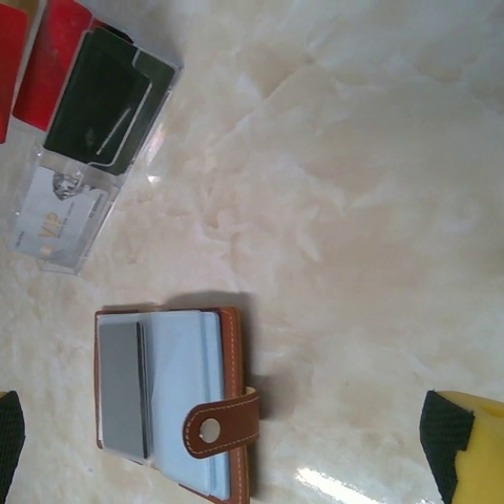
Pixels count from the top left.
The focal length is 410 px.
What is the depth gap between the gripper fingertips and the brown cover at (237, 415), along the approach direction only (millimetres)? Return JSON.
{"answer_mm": 66}

